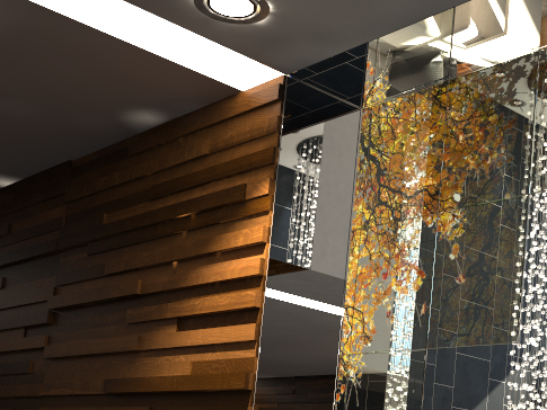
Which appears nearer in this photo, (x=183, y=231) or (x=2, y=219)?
(x=183, y=231)

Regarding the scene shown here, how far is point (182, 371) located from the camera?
295cm

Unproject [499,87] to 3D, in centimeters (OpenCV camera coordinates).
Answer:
(89, -45, 395)

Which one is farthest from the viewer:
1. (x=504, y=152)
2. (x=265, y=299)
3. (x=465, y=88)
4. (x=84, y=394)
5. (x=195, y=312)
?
(x=465, y=88)

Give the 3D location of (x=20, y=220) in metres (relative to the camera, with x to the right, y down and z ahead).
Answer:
(-1.06, 0.07, 4.18)

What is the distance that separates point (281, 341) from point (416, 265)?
4.61ft

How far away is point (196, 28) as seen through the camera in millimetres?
2721

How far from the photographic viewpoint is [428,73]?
282 cm

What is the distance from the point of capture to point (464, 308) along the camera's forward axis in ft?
12.4

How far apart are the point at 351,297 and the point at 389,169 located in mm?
581

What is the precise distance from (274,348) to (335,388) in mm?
259

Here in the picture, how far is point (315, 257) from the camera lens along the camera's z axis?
2.89 meters

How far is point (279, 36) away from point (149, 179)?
2.93ft

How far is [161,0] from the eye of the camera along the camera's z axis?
260cm

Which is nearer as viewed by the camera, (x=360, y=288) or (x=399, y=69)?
(x=399, y=69)

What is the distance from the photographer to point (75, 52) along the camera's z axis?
9.68 feet

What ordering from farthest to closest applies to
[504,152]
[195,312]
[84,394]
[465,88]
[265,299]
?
[465,88], [504,152], [84,394], [195,312], [265,299]

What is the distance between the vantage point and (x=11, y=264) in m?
4.13

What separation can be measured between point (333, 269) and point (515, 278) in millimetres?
998

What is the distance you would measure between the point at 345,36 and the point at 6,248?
2.15 m

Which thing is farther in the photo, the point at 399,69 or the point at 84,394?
the point at 84,394

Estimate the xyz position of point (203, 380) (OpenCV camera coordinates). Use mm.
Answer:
(-205, 509, 2808)

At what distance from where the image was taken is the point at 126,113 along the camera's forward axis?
3.36 m
